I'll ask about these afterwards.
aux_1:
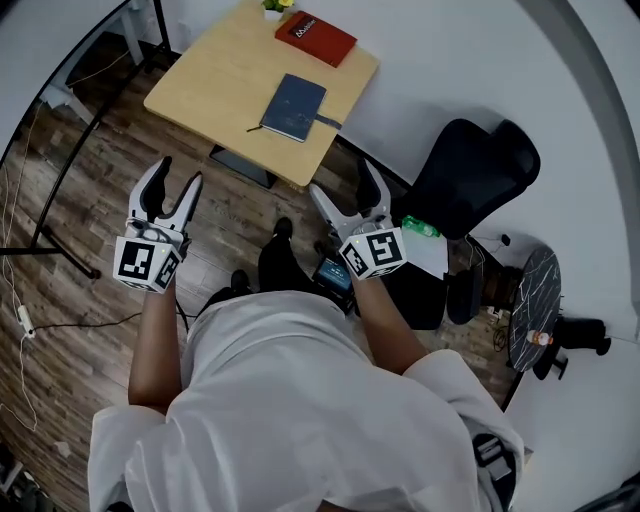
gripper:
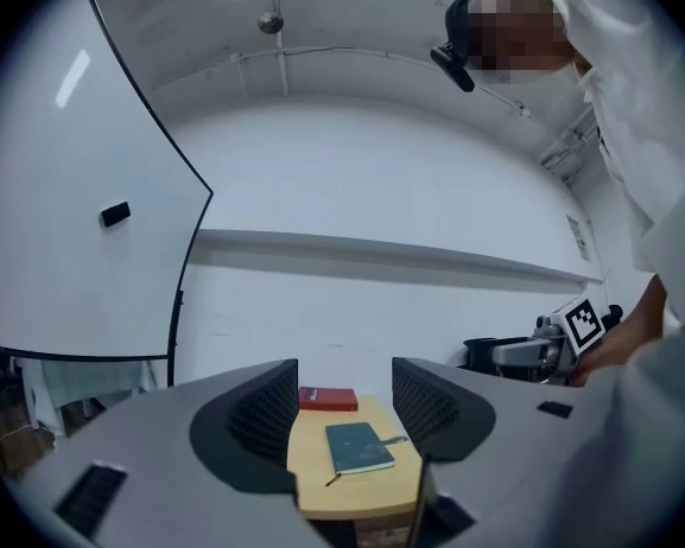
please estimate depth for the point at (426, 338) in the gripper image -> roughly 85.0 centimetres
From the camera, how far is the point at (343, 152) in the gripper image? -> roughly 100.5 centimetres
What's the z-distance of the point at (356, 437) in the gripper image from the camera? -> roughly 41.0 centimetres
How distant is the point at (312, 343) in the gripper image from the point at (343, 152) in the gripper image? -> roughly 112.7 centimetres
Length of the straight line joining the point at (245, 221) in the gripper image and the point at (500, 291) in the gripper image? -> roughly 158.1 centimetres
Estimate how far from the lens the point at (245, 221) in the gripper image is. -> roughly 82.1 centimetres
